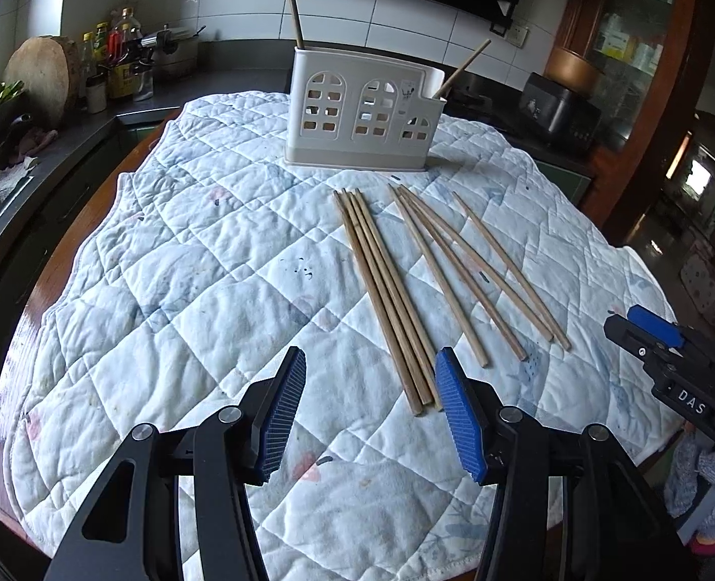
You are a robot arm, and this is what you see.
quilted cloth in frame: Yes
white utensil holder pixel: [363, 113]
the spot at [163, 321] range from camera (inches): 8
